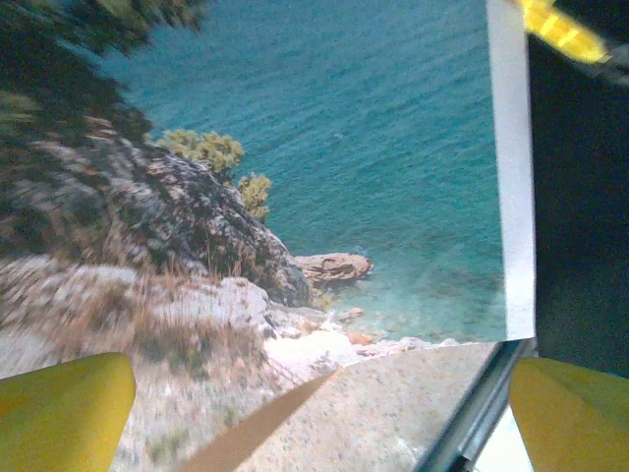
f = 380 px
- Could you estimate how far the surface at (416, 368) is from the camera? In inches, please.
= 12.8
- Could you estimate how far the surface at (42, 362) is from the camera? In inches, please.
= 5.7
- Could you estimate how far the surface at (545, 208) is from the camera? In inches, please.
= 17.5
- Could you estimate how far the surface at (99, 409) is from the camera? In inches, please.
= 3.2
- Could you estimate how far the surface at (571, 192) is from the camera? In inches, please.
= 16.4
- Could you estimate how far the surface at (59, 320) is from the camera? In inches, please.
= 5.8
- What depth would a depth sensor at the camera report for the surface at (188, 290)? In inches, please.
= 7.2
